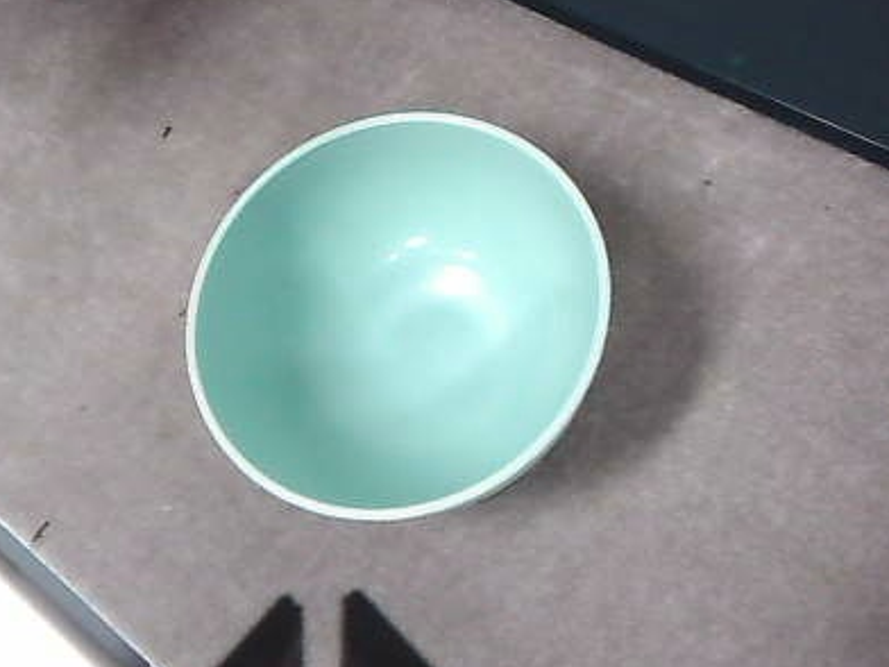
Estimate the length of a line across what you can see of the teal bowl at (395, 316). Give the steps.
Physical size ≈ 12.4 cm
Edge pixels: (187, 316), (608, 316)
Apparent size = 608 − 187 = 421 px
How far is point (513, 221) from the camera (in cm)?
31.3
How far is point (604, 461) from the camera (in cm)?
30.5
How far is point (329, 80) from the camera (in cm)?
37.7
